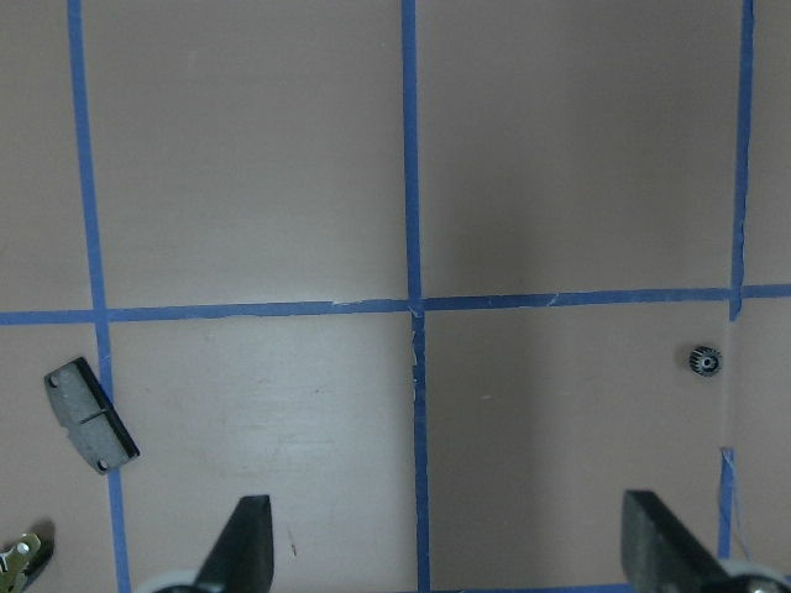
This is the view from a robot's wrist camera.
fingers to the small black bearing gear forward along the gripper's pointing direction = 274 mm
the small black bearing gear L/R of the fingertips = right
